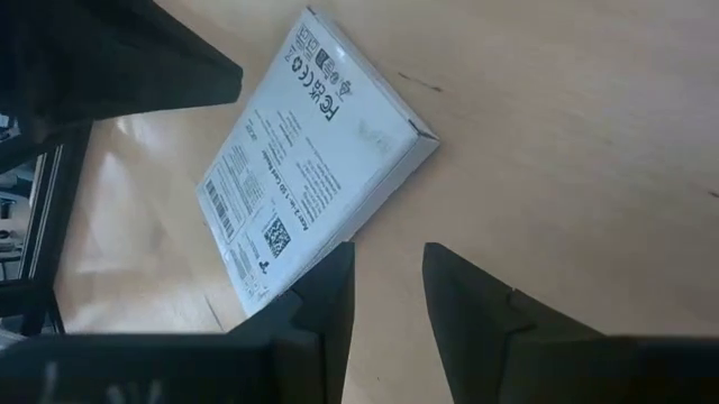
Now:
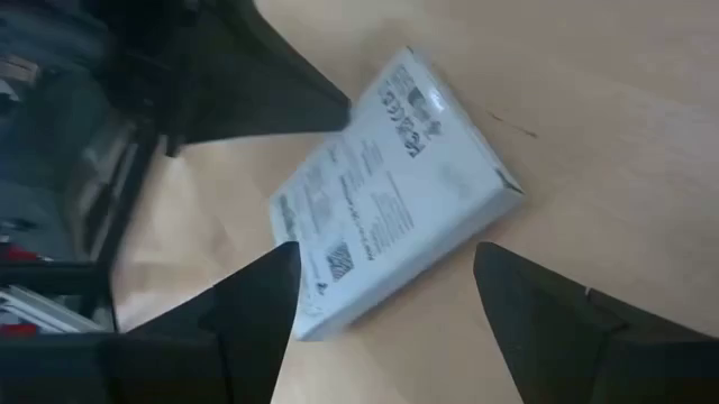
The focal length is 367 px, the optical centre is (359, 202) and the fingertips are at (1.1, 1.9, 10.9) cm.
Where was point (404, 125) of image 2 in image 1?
[316, 89]
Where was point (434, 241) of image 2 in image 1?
[362, 201]
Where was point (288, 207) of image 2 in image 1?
[216, 191]
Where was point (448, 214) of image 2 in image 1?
[371, 172]
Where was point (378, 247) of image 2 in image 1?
[310, 216]
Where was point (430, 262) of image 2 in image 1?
[362, 222]
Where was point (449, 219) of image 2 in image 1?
[373, 176]
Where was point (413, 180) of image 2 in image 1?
[333, 143]
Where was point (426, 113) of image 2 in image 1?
[336, 75]
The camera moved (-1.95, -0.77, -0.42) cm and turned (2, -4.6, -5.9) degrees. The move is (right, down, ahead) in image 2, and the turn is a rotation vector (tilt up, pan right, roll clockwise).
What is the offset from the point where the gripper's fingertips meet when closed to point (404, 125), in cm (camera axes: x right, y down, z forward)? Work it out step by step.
In image 1: (316, 89)
Lens distortion: small
With the camera's turn undone = (316, 89) rotated by (-2, 4.6, 5.9) degrees = (357, 101)
Parallax in x = 357 - 404 = -47 px
Pixels from centre = 357 - 359 = -2 px
Depth = (focal length * move right - pixels from centre * move ahead) / parallax = (367 * (-1.95) - (-2) * (-0.42)) / (-47) = (-715.65 - 0.84) / (-47) = -716.49 / (-47) = 15.2 cm
Right of the camera = (x - centre x) * depth / focal length = (404 - 359) * 15.2 / 367 = 1.9 cm
Down from the camera = (y - centre y) * depth / focal length = (125 - 202) * 15.2 / 367 = -3.2 cm
From the fingertips = (right, down, depth) - fingertips = (1.9, -3.2, 15.2) - (1.1, 1.9, 10.9) = (0.8, -5.1, 4.3) cm
Is that point where the fingertips would close? no
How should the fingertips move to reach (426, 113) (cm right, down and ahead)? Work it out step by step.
In image 1: (336, 75)
Lens distortion: small
With the camera's turn undone = (336, 75) rotated by (-2, 4.6, 5.9) degrees = (378, 89)
Parallax in x = 378 - 426 = -48 px
Pixels from centre = 378 - 359 = 19 px
Depth = (focal length * move right - pixels from centre * move ahead) / parallax = (367 * (-1.95) - 19 * (-0.42)) / (-48) = (-715.65 - (-7.98)) / (-48) = -707.67 / (-48) = 14.7 cm
Right of the camera = (x - centre x) * depth / focal length = (426 - 359) * 14.7 / 367 = 2.7 cm
Down from the camera = (y - centre y) * depth / focal length = (113 - 202) * 14.7 / 367 = -3.6 cm
From the fingertips = (right, down, depth) - fingertips = (2.7, -3.6, 14.7) - (1.1, 1.9, 10.9) = (1.6, -5.5, 3.8) cm
Is that point where the fingertips would close? no
